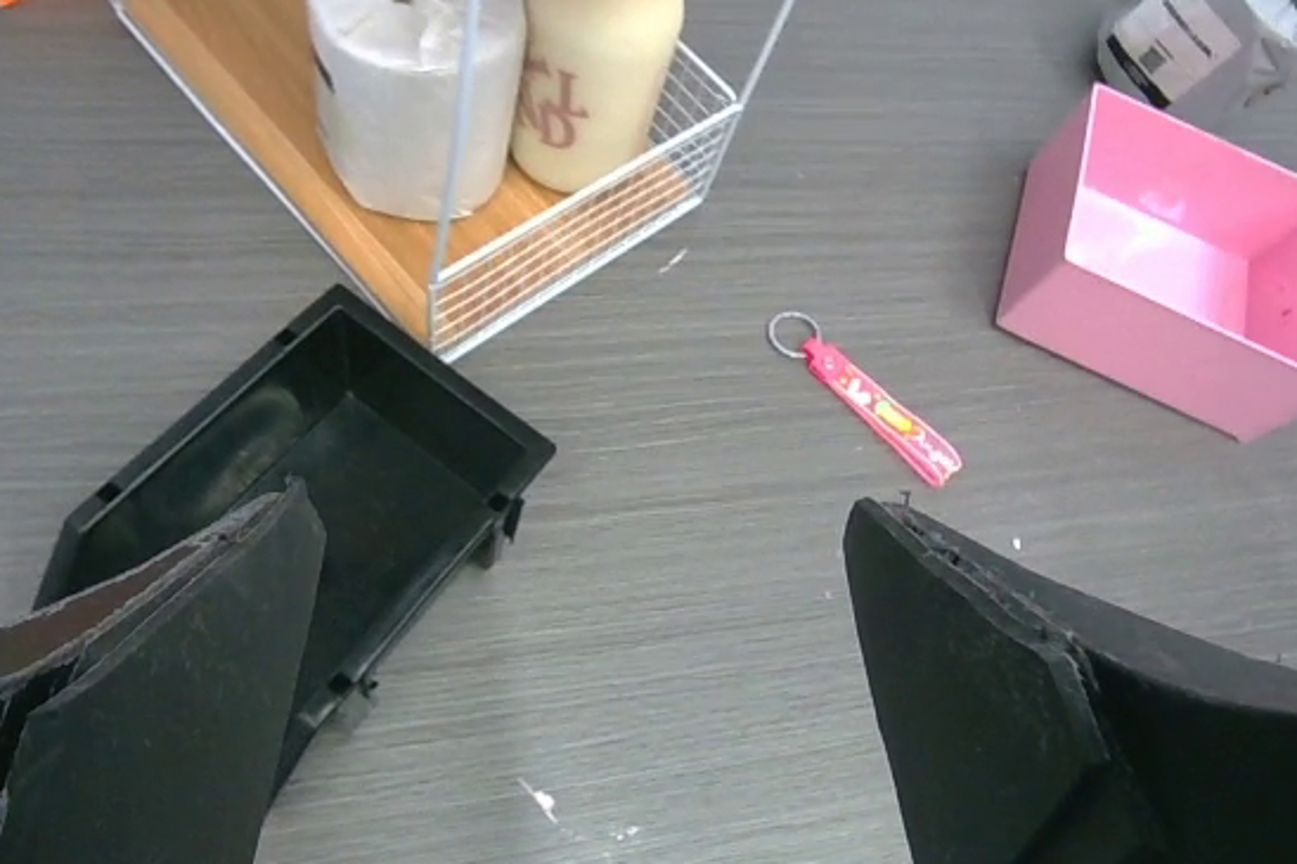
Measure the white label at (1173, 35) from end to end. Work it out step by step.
Actual size ≈ 6.2 cm
Opposite edges: (1145, 0), (1204, 74)
Size in the image = sqrt((1204 - 1145)^2 + (74 - 0)^2) = 95 px
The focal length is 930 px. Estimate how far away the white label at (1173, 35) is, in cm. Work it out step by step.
Depth = focal length * actual size / size in the image = 930 * 6.2 / 95 = 60.7 cm
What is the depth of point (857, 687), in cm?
43.5
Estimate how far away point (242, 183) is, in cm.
49.6
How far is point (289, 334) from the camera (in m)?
0.379
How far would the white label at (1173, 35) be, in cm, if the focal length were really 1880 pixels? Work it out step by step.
Depth = focal length * actual size / size in the image = 1880 * 6.2 / 95 = 122.7 cm
